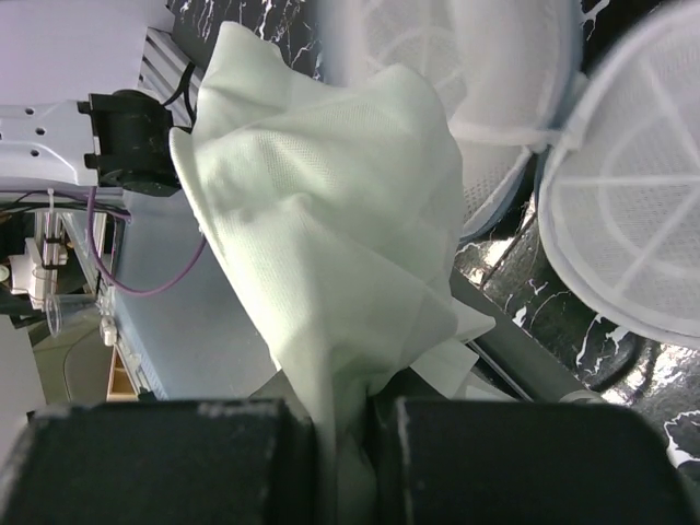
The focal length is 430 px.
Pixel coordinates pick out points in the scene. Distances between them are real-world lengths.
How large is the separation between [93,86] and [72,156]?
0.367 m

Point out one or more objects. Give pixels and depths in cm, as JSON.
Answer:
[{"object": "bra", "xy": [328, 219], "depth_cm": 8.7}]

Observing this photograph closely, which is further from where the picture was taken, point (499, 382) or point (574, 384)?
point (499, 382)

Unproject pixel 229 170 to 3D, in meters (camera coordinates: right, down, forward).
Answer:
(-0.027, -0.021, 0.092)

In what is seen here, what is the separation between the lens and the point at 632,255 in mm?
228

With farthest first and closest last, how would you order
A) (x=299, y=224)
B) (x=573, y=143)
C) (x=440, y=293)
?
(x=573, y=143)
(x=440, y=293)
(x=299, y=224)

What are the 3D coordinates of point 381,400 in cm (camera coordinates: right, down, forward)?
(0.5, 2.4, 7.7)

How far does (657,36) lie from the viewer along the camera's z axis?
0.211 metres

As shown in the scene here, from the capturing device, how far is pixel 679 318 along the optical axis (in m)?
0.215

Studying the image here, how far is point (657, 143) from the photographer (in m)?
0.216

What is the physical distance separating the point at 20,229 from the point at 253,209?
153.8cm

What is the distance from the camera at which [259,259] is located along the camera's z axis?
81 mm

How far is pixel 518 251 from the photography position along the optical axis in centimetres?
27.1

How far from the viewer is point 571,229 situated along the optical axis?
0.814 ft

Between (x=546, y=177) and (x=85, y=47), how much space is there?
2.135 feet

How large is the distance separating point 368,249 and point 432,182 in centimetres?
2.8

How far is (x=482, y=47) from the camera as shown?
275 millimetres

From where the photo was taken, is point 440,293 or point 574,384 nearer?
point 440,293
